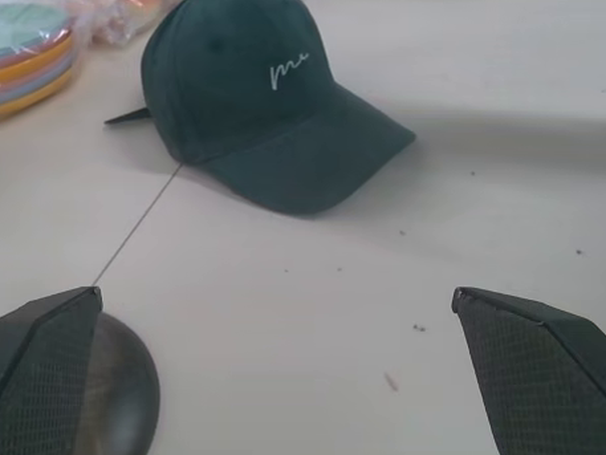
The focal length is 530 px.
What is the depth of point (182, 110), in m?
0.423
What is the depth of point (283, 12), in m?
0.423
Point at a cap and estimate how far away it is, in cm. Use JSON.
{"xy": [247, 104], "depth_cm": 40.9}
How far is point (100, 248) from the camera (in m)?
0.394
